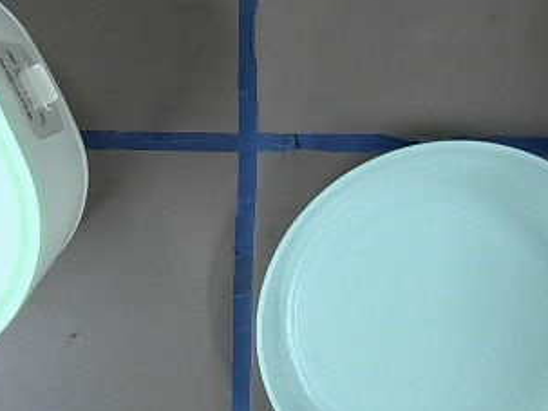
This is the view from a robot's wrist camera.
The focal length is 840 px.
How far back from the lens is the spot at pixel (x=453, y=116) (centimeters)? 45.4
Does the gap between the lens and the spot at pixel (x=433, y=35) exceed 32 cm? Yes
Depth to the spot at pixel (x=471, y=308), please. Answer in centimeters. 46.8
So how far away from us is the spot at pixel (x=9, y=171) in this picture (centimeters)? 29.0
